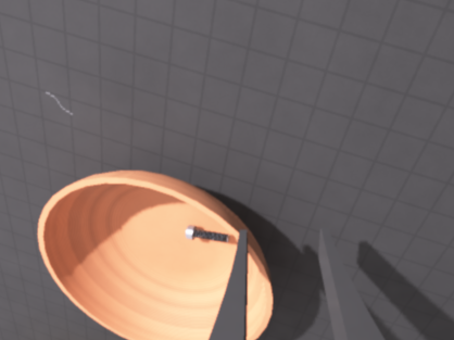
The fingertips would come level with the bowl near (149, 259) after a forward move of 2in.
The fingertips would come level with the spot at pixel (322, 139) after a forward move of 1in.
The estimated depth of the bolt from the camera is 8in.
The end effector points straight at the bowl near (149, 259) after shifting 3in to the left and 2in down.
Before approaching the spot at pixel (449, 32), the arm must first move 2in to the right and 3in up.
